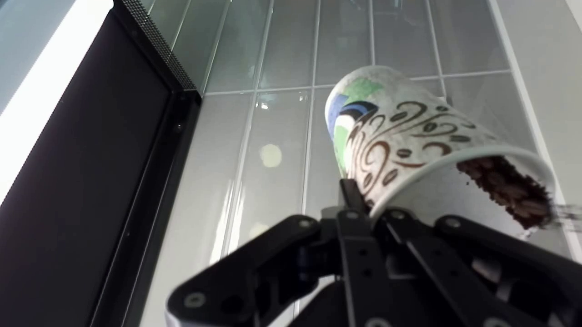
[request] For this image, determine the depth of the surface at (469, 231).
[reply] 11 centimetres
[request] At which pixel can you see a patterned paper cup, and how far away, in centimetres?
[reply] (400, 131), 14 centimetres
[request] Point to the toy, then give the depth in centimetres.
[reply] No toy in this image
